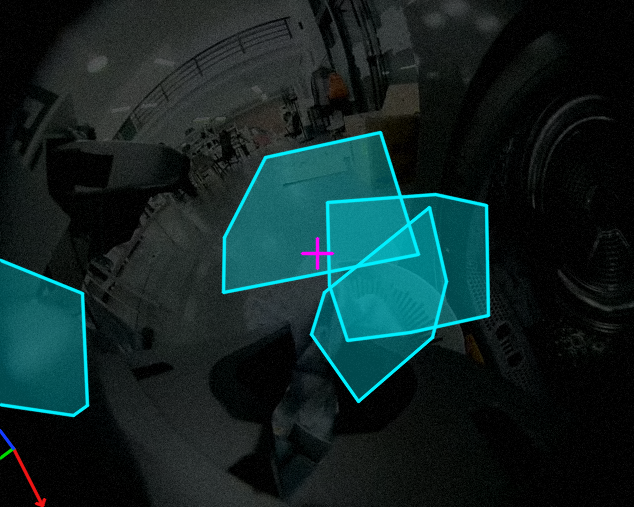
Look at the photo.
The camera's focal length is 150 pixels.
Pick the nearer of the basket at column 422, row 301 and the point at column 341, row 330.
The point at column 341, row 330.

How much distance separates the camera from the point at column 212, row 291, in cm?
75.7 cm.

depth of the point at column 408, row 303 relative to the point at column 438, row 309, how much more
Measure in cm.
9.1 cm.

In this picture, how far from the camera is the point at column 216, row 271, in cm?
85.9 cm.

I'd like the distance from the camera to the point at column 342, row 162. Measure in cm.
143.3 cm.

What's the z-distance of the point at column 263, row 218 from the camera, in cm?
110.6 cm.

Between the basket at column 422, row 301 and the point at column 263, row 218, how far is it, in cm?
111.2 cm.

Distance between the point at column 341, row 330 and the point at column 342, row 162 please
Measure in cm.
168.0 cm.

